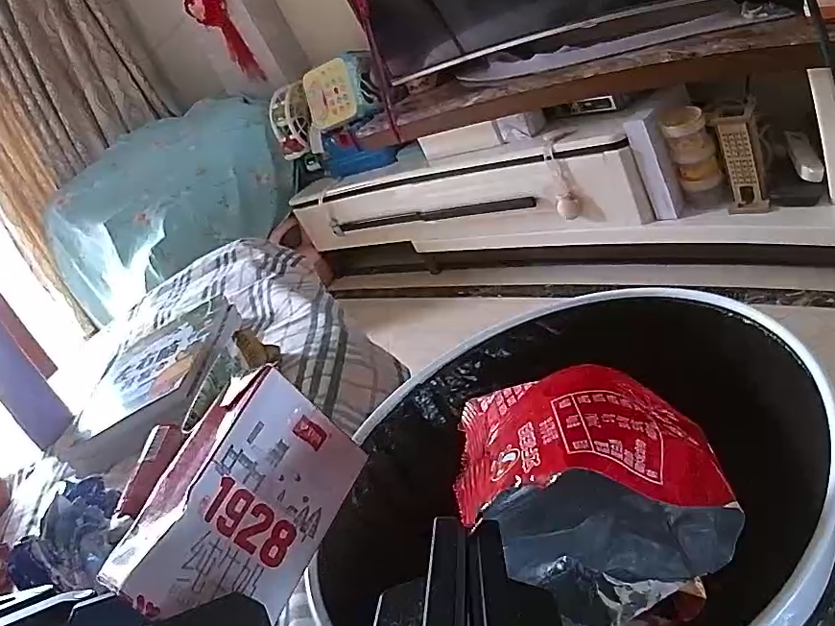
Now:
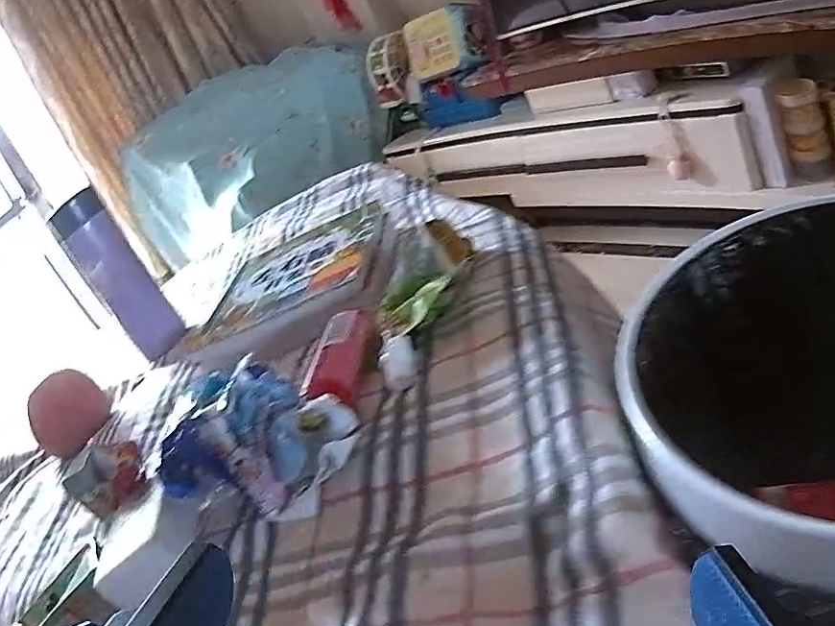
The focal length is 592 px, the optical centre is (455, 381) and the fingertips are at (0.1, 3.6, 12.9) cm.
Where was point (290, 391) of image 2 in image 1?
[101, 511]
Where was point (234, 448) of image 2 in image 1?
[52, 567]
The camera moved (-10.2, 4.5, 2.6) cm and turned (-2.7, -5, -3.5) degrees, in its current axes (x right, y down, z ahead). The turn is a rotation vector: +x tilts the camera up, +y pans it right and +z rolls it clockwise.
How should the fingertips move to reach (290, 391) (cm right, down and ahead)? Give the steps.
Match in image 1: (101, 511)
Lens distortion: too large to triangulate
Estimated depth ≈ 28.2 cm
Right of the camera ≈ -8.1 cm
Down from the camera ≈ 0.5 cm
Offset = (right, down, depth) − fingertips = (-8.1, 0.5, 28.2) − (0.1, 3.6, 12.9) = (-8.2, -3.1, 15.3) cm
Between the fingers? no
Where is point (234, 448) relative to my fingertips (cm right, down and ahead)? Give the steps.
Match in image 1: (52, 567)
Lens distortion: too large to triangulate
Estimated depth ≈ 25.9 cm
Right of the camera ≈ -10.2 cm
Down from the camera ≈ 3.1 cm
Offset = (right, down, depth) − fingertips = (-10.2, 3.1, 25.9) − (0.1, 3.6, 12.9) = (-10.3, -0.5, 13.0) cm
Between the fingers? no
